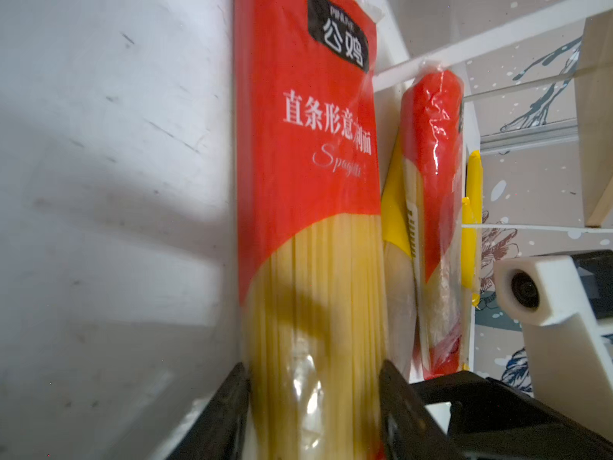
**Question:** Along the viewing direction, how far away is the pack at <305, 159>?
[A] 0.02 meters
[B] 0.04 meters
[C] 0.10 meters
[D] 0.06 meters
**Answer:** C

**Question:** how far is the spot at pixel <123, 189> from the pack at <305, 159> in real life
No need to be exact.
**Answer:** 0.06 meters

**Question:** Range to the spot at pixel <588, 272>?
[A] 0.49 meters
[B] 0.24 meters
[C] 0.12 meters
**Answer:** C

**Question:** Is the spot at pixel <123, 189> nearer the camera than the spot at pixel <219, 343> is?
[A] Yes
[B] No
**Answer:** A

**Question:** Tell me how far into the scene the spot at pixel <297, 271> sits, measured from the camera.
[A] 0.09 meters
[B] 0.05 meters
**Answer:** A

